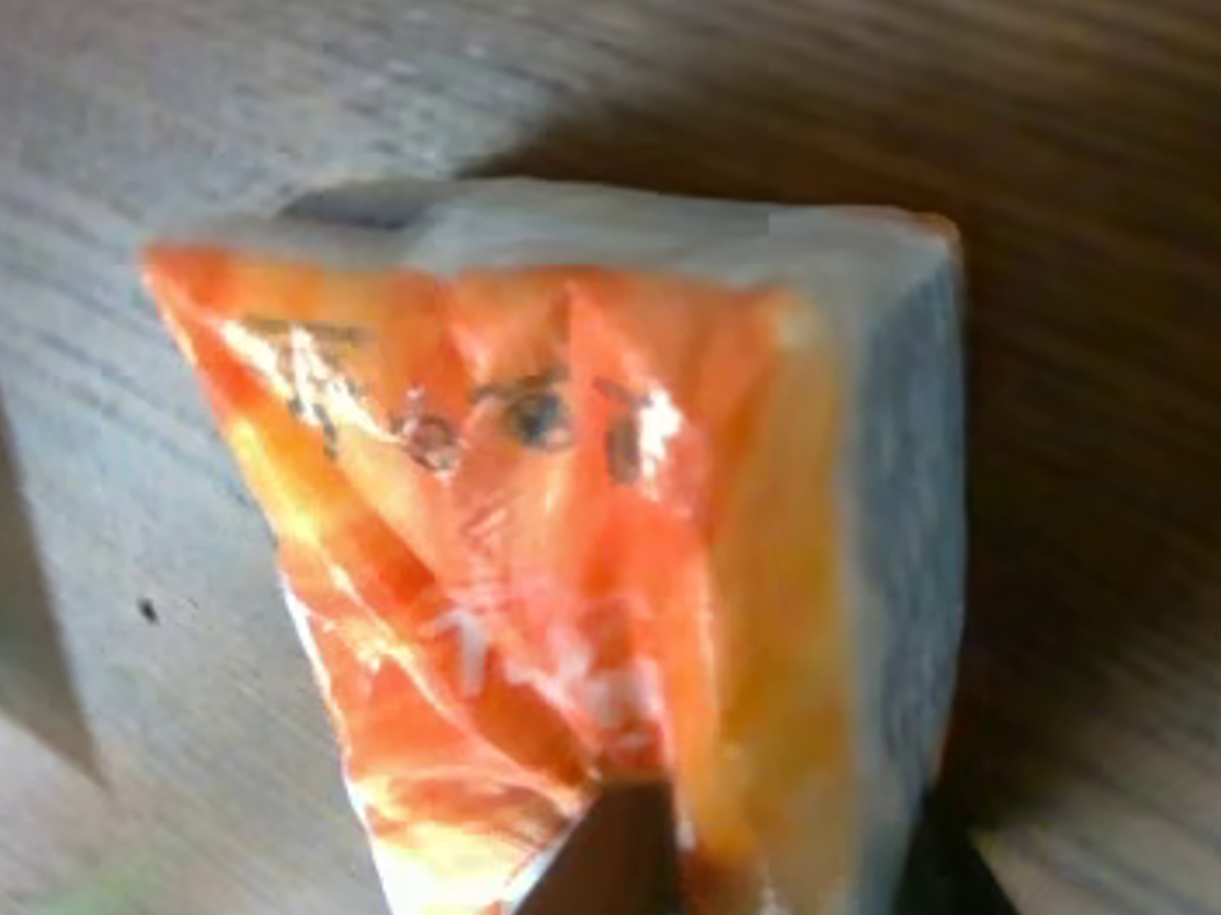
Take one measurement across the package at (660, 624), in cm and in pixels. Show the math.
Physical span ≈ 5.1 cm
Edge pixels: (300, 624), (958, 624)
Apparent span = 958 - 300 = 658 px
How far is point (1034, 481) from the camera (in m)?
0.08
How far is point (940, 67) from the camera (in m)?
0.07
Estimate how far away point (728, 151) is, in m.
0.08
